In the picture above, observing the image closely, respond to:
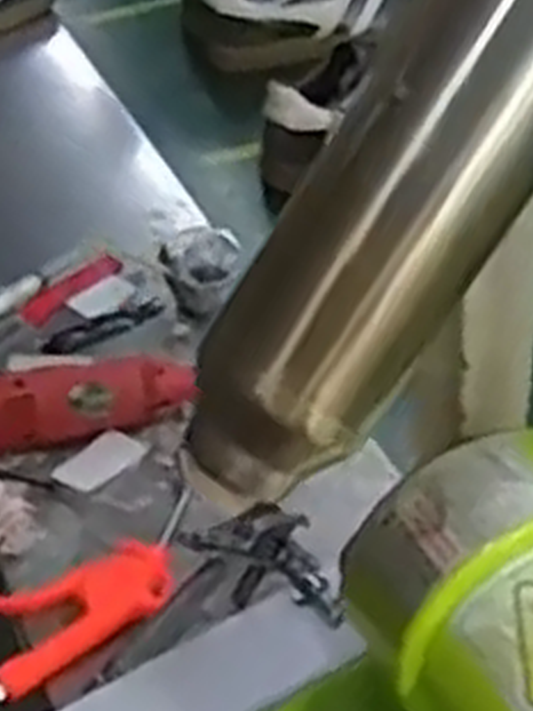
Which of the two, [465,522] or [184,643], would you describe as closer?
[465,522]

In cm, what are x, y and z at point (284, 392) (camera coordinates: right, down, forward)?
(0.6, 1.2, 42.7)

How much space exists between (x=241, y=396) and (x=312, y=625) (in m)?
0.38

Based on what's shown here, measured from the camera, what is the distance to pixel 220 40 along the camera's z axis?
55.39 inches

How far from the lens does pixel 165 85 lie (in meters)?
1.47

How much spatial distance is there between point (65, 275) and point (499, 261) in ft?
1.87

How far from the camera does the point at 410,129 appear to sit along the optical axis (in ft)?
1.38

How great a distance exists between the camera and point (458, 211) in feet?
1.38

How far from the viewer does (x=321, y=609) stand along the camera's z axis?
0.78m

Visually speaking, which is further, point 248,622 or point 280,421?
point 248,622

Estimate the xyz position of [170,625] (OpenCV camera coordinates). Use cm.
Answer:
(-5.5, 15.4, 76.8)

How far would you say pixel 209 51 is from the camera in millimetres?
1418

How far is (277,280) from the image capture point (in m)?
0.42

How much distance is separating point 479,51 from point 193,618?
44.6 centimetres

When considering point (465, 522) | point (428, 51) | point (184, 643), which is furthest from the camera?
point (184, 643)

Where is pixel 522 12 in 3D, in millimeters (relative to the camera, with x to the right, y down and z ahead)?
(76, -101, 414)

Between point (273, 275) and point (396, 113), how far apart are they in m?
0.06

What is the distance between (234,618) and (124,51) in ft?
2.83

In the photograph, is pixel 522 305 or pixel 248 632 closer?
pixel 522 305

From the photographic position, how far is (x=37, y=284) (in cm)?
107.8

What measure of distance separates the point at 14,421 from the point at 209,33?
633 millimetres

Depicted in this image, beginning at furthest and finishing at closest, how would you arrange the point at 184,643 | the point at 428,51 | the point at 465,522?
1. the point at 184,643
2. the point at 465,522
3. the point at 428,51

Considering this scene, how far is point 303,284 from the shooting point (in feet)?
1.39
